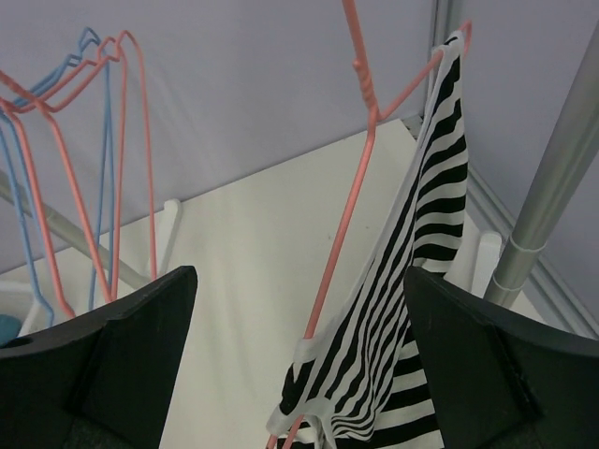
Say how far the tool tip is from the striped cloth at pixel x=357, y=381.
approximately 17.9 cm

